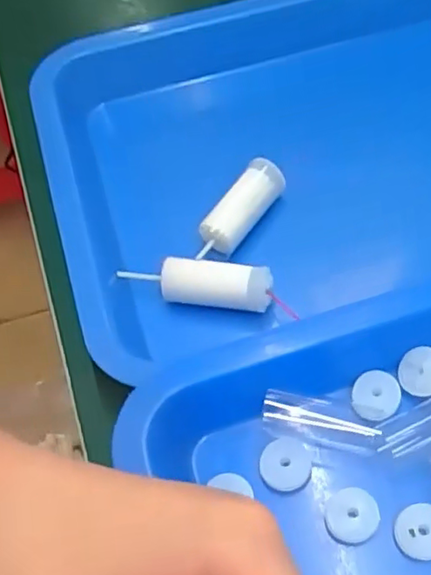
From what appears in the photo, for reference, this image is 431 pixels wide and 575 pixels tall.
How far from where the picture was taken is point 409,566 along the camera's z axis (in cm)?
20.9

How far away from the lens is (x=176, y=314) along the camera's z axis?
28.6 centimetres

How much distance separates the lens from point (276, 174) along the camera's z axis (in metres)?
0.309

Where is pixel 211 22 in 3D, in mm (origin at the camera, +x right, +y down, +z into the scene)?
(2, -143, 371)

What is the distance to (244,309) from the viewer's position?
0.281 metres

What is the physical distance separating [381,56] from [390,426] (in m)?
0.259

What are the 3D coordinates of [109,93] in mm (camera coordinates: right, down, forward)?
(-56, -104, 377)

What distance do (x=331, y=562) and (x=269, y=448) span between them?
0.052 metres

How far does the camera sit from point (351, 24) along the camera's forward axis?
0.385 metres

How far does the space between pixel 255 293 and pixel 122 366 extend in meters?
0.070

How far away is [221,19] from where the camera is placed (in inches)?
14.61

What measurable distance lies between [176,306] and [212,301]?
0.057 feet

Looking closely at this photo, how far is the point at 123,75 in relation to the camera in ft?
1.224

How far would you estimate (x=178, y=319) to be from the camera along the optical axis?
284mm

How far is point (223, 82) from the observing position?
1.282ft

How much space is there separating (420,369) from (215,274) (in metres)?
0.103

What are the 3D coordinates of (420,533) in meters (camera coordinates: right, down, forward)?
(0.078, 0.094, 0.207)

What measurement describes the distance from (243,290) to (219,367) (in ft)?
0.162
